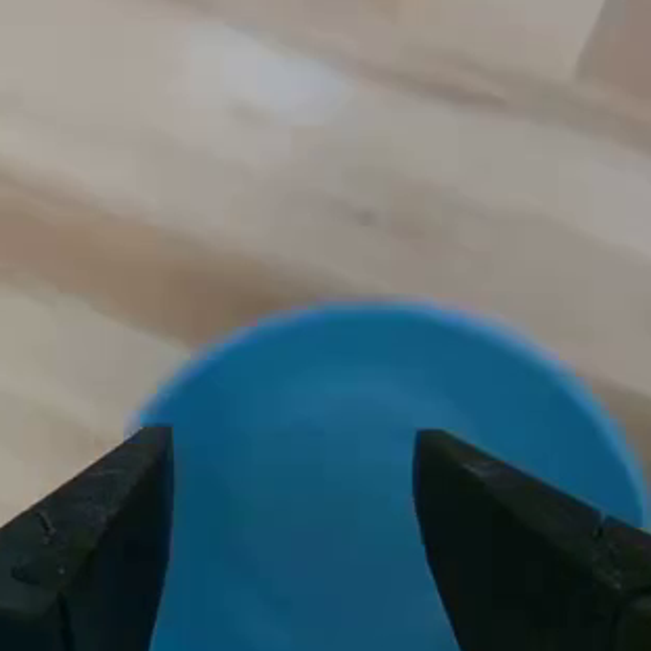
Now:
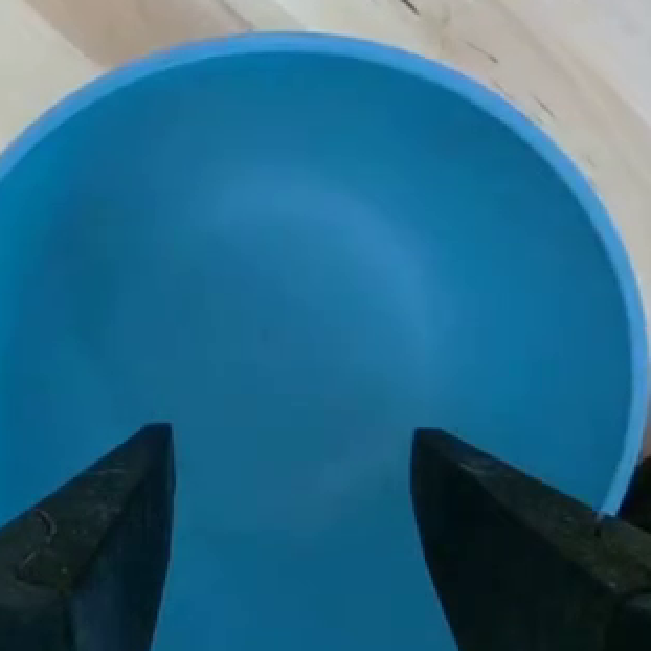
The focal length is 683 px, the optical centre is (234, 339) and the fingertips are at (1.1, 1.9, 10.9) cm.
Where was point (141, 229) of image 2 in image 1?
[239, 447]
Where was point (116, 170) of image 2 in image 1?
[210, 420]
